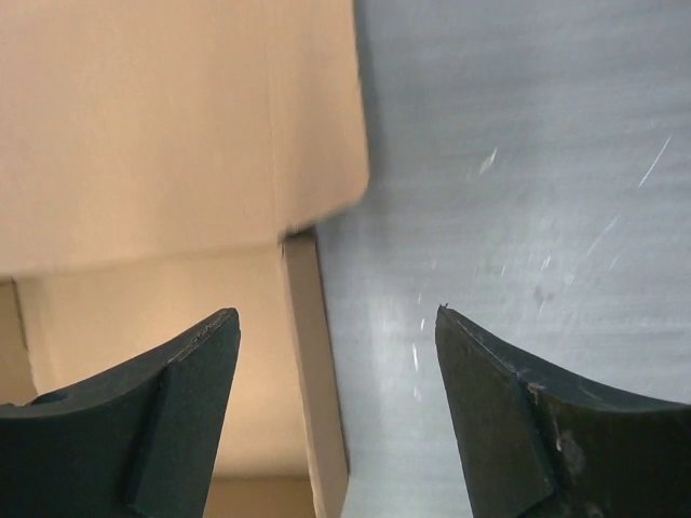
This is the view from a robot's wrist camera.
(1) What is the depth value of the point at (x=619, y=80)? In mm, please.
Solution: About 238 millimetres.
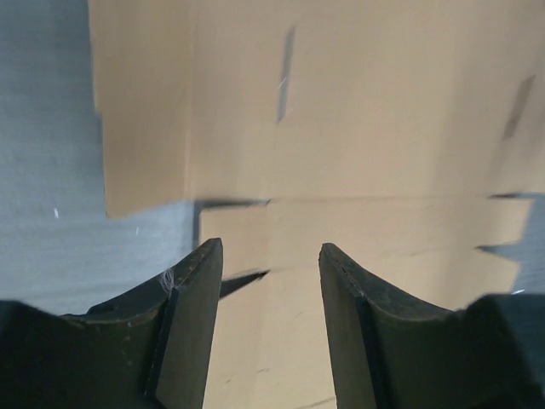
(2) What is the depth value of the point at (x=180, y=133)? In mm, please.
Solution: About 223 millimetres.
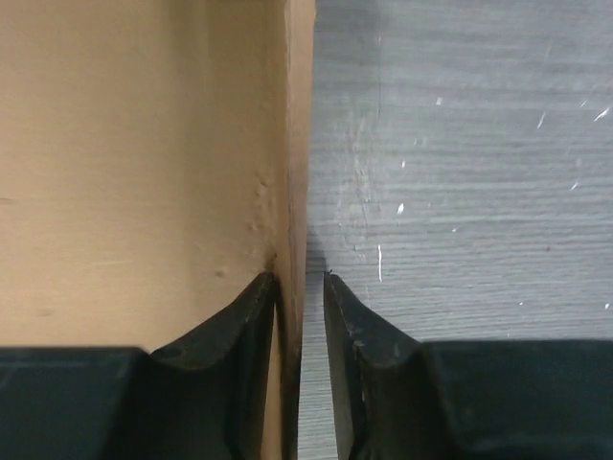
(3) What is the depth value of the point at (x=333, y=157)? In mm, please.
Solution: About 141 millimetres.
